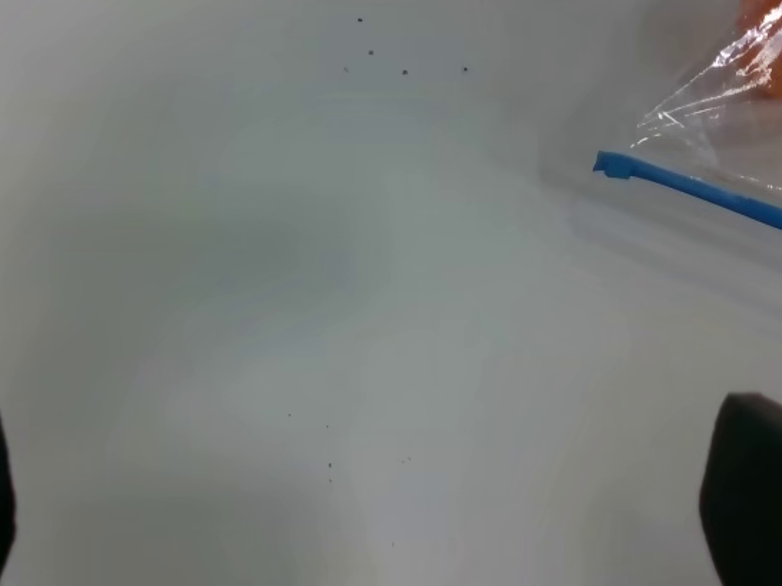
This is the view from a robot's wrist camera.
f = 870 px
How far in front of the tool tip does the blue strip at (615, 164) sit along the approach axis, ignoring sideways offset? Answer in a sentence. The axial distance from the jaws to the blue strip at (615, 164) is 12.9 inches.
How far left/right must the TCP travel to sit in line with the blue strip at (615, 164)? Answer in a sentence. To line the gripper up with the blue strip at (615, 164), it needs to move 5.6 inches to the right.
